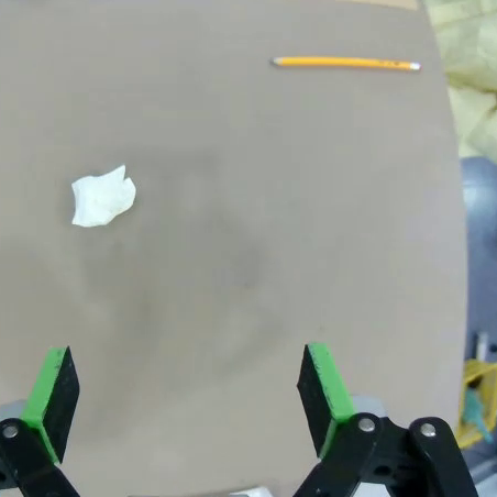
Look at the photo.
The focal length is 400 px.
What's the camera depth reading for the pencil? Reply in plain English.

The camera is separated from the pencil by 35.9cm.

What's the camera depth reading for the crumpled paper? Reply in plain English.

The camera is separated from the crumpled paper by 32.2cm.

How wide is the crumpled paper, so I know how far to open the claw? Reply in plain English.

The crumpled paper is roughly 5.5cm across.

